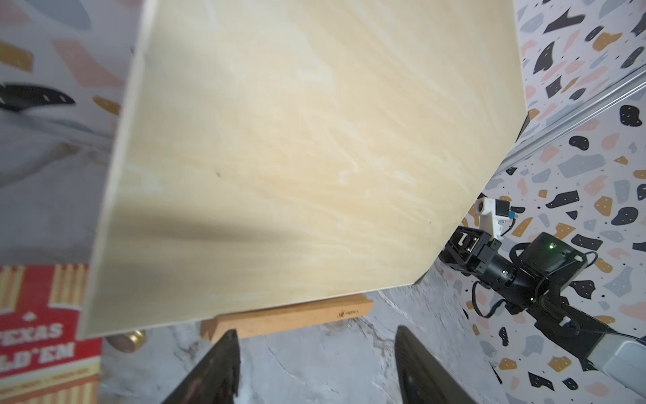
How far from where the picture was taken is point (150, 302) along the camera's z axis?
5.01 inches

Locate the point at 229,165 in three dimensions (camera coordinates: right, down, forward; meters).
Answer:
(-0.044, -0.020, 0.111)

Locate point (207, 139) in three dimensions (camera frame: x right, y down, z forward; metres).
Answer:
(-0.049, -0.029, 0.100)

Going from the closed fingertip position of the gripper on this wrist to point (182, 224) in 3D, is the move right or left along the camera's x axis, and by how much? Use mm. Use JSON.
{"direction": "left", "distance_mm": 69}

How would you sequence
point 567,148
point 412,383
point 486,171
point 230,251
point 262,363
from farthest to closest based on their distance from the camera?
point 567,148, point 486,171, point 262,363, point 230,251, point 412,383

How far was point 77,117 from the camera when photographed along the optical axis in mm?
223

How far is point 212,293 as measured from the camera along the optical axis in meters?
0.149

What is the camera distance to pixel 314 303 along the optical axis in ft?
0.751

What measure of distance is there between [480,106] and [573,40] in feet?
1.059

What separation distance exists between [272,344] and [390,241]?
0.522 ft

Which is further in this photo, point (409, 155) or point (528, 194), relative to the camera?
point (528, 194)

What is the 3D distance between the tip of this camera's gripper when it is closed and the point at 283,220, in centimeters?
7.3

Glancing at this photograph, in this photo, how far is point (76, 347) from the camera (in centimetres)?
13.8

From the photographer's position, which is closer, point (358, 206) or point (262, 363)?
point (358, 206)

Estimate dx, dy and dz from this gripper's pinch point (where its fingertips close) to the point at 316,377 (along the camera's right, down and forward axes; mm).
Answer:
(-3, 121, 153)

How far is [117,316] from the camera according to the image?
120 millimetres

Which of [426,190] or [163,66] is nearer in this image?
[163,66]

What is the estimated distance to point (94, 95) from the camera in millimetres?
213

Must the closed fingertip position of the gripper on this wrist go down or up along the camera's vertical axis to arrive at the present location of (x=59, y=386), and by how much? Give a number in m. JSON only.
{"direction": "down", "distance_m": 0.043}

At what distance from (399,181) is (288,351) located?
199 millimetres

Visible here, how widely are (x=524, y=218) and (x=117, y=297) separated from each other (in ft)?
2.611

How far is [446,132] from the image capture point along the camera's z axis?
0.194 meters

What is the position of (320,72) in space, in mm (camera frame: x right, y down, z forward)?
(0, -63, 111)

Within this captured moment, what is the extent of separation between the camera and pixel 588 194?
50.7cm

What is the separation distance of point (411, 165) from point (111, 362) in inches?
10.35

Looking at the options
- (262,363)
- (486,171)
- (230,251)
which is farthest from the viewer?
(486,171)

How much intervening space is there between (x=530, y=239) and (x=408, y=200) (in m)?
0.579
